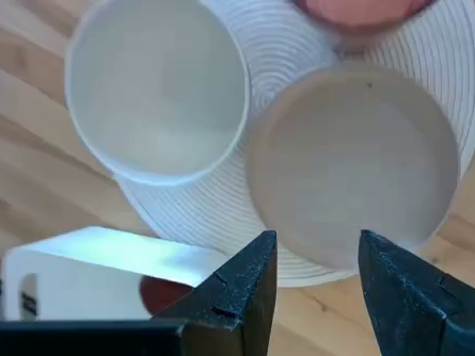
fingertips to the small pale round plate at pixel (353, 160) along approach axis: 21.8 cm
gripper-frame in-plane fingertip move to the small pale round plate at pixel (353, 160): Right: 4.8 cm, down: 3.1 cm
